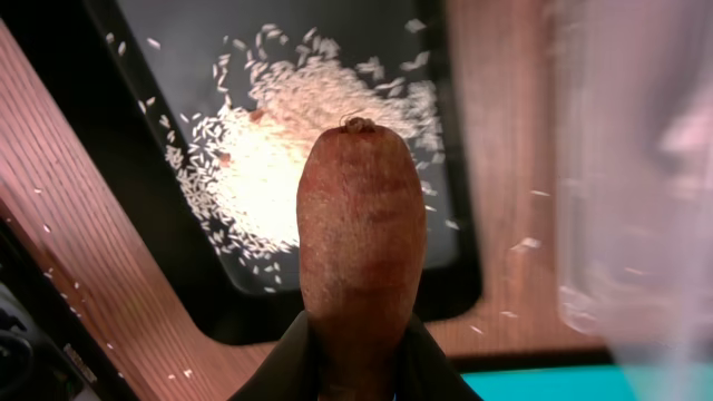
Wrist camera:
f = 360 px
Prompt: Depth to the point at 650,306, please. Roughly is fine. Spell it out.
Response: two hundred forty-six millimetres

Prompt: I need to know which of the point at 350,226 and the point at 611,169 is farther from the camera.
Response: the point at 611,169

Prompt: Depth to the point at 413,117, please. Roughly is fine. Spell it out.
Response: two hundred one millimetres

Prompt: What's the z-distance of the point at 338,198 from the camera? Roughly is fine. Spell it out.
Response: seventy-one millimetres

